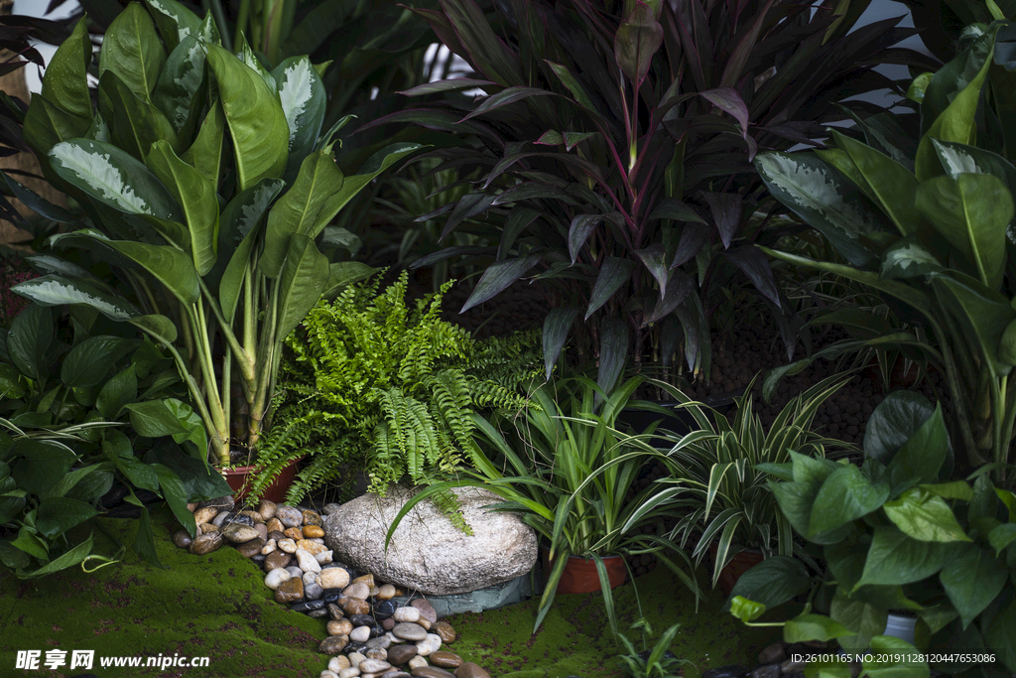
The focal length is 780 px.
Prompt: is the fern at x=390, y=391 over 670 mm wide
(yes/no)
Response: no

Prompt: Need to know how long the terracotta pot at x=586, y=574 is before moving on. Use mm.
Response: 127

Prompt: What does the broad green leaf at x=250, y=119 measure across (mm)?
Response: 81

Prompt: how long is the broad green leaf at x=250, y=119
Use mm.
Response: 207

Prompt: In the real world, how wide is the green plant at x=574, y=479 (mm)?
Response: 423

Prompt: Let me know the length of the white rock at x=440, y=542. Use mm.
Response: 320

